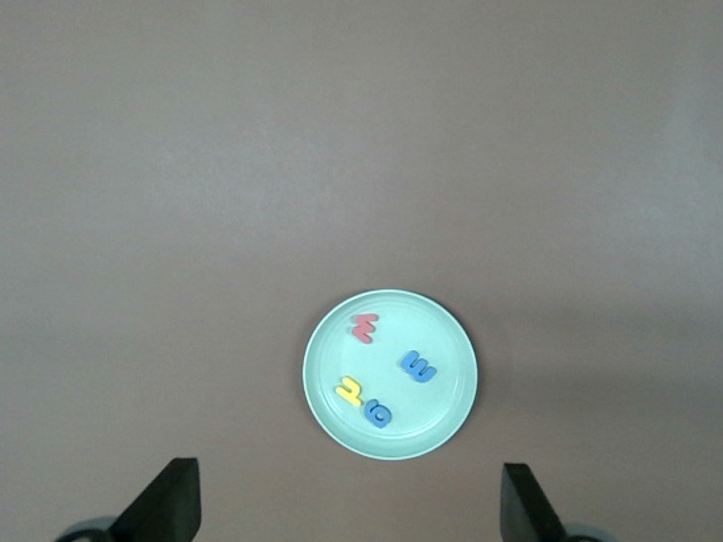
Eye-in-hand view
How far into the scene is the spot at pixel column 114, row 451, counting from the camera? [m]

approx. 0.646m

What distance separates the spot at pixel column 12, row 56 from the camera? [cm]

approx. 62.5cm

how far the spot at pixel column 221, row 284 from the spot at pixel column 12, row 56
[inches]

approx. 14.2in

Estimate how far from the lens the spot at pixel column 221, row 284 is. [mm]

approx. 617mm

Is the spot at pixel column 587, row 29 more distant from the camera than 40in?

no

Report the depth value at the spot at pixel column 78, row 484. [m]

approx. 0.654m

